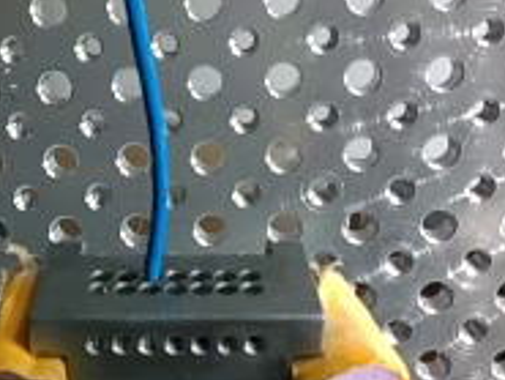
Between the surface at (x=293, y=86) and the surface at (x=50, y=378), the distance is 12.1 cm.
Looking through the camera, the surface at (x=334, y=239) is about 22.6 cm away.
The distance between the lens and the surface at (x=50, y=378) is 11.4 cm.
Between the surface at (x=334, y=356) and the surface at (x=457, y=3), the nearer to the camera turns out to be the surface at (x=334, y=356).
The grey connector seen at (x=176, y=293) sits 12.2 cm from the camera.
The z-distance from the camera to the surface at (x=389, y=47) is 21.3 cm.
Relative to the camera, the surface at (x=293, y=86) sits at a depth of 21.6 cm.
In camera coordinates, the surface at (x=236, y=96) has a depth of 21.5 cm.
